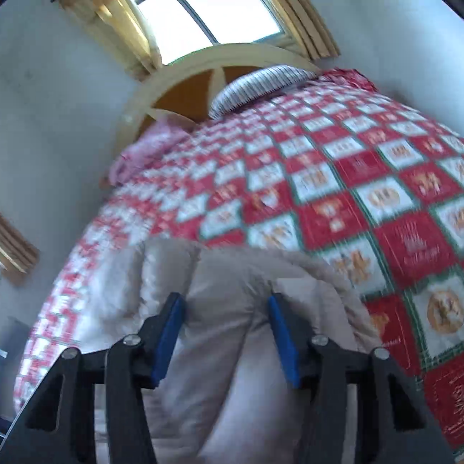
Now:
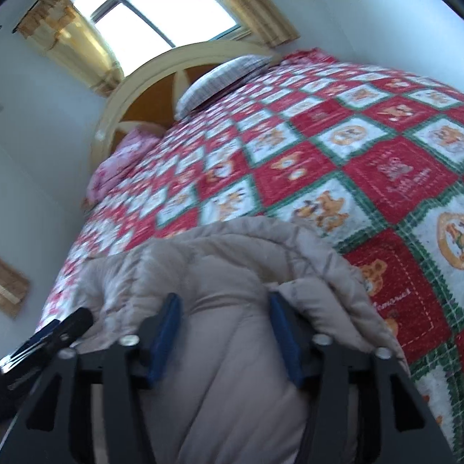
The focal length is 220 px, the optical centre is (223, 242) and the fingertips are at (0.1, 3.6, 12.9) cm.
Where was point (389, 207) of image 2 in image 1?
[401, 275]
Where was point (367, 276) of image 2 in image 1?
[374, 322]
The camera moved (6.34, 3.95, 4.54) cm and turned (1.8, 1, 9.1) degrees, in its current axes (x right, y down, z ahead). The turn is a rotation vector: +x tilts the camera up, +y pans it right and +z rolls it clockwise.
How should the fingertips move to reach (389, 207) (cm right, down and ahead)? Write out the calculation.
In image 1: (401, 275)
Lens distortion: too large to triangulate
Estimated depth ~ 13.9 cm
Right of the camera ~ 13.5 cm
Down from the camera ~ -2.9 cm
From the fingertips = (right, down, depth) - fingertips = (13.5, -2.9, 13.9) - (0.1, 3.6, 12.9) = (13.4, -6.5, 1.0) cm
Between the fingers? no
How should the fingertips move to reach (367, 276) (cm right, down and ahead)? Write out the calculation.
In image 1: (374, 322)
Lens distortion: too large to triangulate
Estimated depth ~ 12.6 cm
Right of the camera ~ 9.8 cm
Down from the camera ~ 2.3 cm
From the fingertips = (right, down, depth) - fingertips = (9.8, 2.3, 12.6) - (0.1, 3.6, 12.9) = (9.7, -1.3, -0.3) cm
Between the fingers? no
